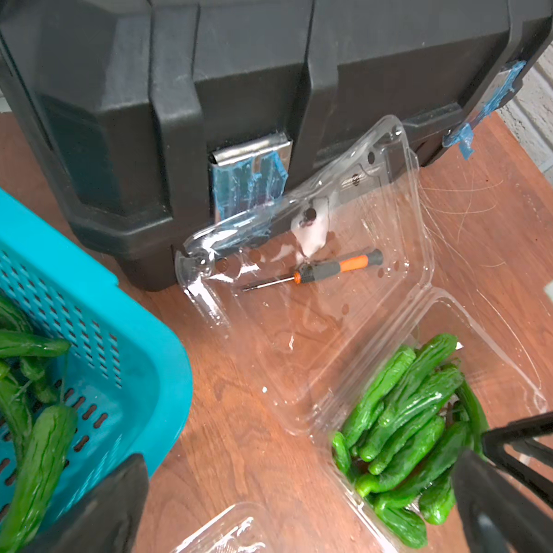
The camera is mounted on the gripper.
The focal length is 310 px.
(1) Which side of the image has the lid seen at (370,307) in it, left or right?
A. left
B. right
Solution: B.
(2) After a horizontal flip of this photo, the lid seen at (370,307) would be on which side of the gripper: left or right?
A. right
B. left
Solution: B.
